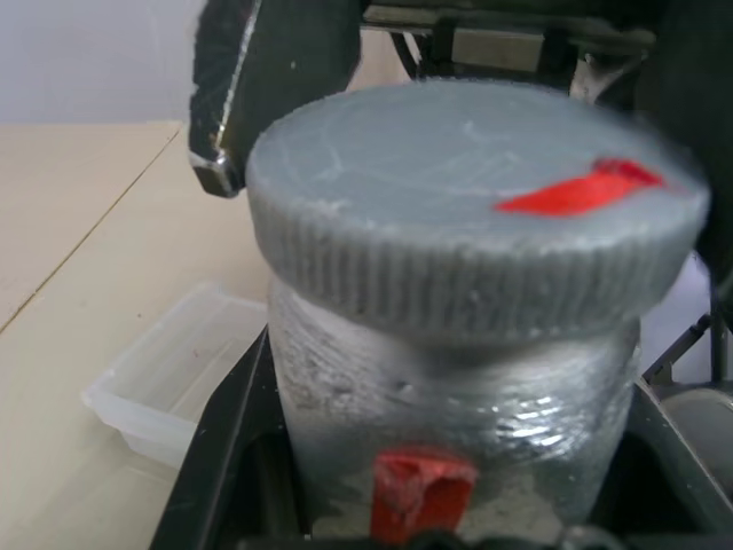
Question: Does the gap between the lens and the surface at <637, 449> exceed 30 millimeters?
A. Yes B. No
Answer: A

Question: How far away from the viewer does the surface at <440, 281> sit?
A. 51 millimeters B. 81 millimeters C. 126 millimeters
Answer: A

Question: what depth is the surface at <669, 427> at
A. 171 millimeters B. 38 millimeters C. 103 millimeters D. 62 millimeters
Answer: D

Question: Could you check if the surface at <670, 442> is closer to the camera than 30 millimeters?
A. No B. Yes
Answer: A

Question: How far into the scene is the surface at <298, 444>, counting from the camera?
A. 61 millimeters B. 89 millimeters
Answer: A

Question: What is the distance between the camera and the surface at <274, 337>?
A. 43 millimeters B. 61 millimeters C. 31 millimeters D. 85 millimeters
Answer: B

